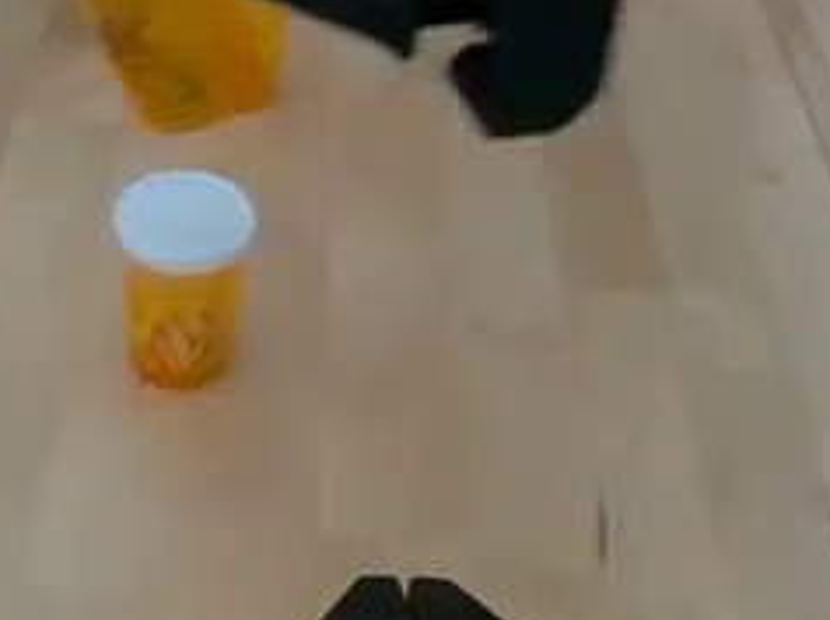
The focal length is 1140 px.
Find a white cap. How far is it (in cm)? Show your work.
Position in the image: (187, 222)
Endpoints: (113, 222), (253, 222)
Size in pixels = 253 − 113 = 140 px
True size ≈ 4.5 cm
Distance = focal length × true size ÷ size in pixels = 1140 × 4.5 ÷ 140 = 36.6 cm
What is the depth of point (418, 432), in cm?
41.0
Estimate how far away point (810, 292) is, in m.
0.482
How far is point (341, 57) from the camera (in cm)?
55.3
